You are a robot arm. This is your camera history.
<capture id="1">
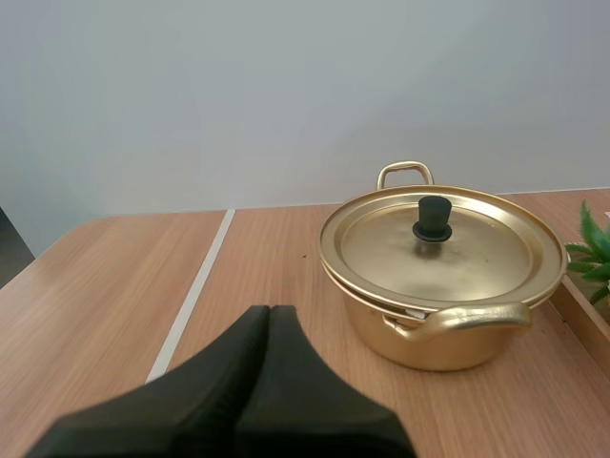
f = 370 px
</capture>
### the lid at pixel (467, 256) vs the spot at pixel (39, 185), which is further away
The spot at pixel (39, 185) lies farther out.

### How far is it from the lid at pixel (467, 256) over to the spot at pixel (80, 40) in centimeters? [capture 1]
About 44 cm.

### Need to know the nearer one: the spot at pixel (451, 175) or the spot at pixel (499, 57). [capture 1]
The nearer one is the spot at pixel (499, 57).

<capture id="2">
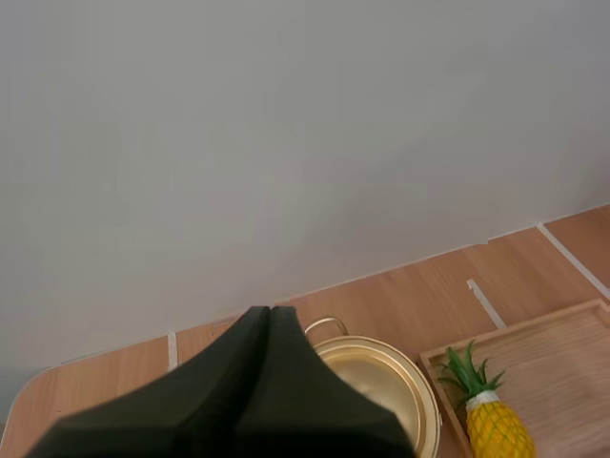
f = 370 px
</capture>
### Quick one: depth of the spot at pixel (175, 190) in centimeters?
That's 37 cm.

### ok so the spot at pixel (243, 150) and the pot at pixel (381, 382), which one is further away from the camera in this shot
My answer is the pot at pixel (381, 382).

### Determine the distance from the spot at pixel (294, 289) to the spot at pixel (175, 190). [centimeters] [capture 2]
My estimate is 26 cm.

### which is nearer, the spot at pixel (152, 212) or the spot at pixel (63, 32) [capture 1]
The spot at pixel (63, 32) is nearer the lens.

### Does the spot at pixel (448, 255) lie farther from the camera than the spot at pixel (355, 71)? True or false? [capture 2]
true

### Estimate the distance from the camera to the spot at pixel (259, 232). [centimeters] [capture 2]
Maybe 44 cm.

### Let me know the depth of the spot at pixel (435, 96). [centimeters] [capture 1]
41 cm, roughly.

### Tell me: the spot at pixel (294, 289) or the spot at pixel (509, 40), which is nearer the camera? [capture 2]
The spot at pixel (509, 40) is closer.

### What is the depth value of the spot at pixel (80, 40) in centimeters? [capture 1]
Roughly 40 cm.

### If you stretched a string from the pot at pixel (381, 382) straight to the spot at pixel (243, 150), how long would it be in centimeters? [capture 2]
29 cm or so.

